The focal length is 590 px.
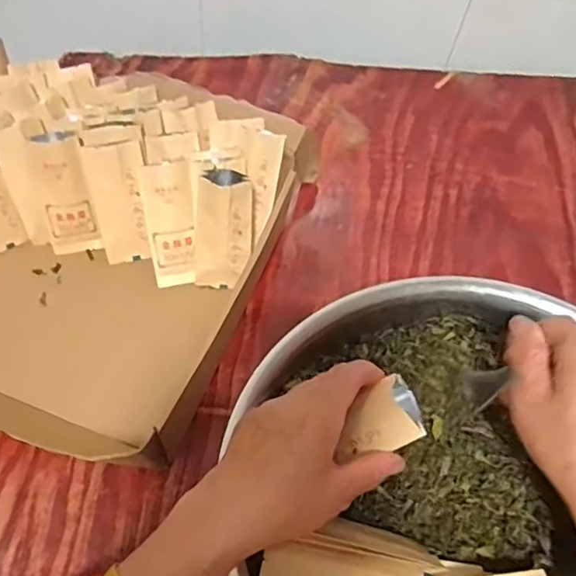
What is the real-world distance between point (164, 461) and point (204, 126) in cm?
29.7

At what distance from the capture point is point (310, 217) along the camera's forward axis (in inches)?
24.03

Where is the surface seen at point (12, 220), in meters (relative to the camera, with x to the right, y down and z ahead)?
(-0.262, -0.063, 0.545)

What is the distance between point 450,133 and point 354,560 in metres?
0.47

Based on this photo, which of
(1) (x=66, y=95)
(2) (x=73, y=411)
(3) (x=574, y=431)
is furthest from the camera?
(1) (x=66, y=95)

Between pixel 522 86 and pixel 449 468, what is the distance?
492mm

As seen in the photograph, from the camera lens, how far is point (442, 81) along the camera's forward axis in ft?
2.36

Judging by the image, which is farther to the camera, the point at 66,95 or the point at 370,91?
the point at 370,91

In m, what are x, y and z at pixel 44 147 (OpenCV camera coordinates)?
(-0.210, -0.118, 0.507)

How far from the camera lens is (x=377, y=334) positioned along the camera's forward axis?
46.5 centimetres

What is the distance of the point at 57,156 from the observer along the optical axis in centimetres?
50.7

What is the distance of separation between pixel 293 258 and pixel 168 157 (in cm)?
15.0

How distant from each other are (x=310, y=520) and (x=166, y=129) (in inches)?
14.51

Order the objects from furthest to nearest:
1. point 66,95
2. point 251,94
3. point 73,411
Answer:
point 251,94
point 66,95
point 73,411

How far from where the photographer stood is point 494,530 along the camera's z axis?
1.294 feet

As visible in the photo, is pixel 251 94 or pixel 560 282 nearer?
pixel 560 282

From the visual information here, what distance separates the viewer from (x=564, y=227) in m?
0.62

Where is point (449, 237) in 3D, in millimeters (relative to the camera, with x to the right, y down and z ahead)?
(155, -46, 606)

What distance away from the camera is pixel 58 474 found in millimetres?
450

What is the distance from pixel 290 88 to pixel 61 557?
0.54 meters

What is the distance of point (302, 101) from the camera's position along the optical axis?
0.69m

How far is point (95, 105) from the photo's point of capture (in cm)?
53.8

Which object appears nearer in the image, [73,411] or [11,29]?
[73,411]
